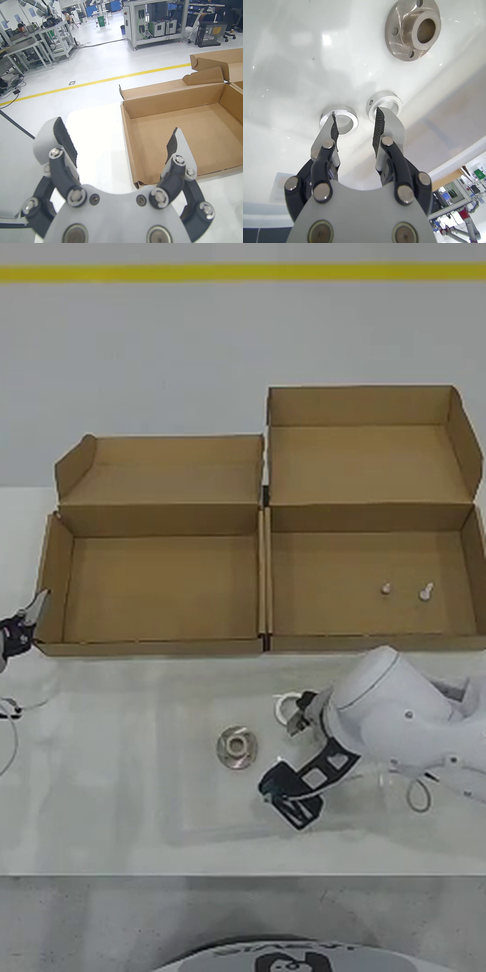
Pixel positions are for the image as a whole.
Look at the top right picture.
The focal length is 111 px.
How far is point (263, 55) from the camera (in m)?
0.087
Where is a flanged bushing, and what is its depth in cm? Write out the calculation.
Location: (397, 39)
Edge pixels: (384, 30), (440, 30)
Size in the image = 440 - 384 = 56 px
Actual size ≈ 4.7 cm
Depth = focal length * actual size / size in the image = 111 * 4.7 / 56 = 9.3 cm
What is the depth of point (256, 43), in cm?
8.1
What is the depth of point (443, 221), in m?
2.400
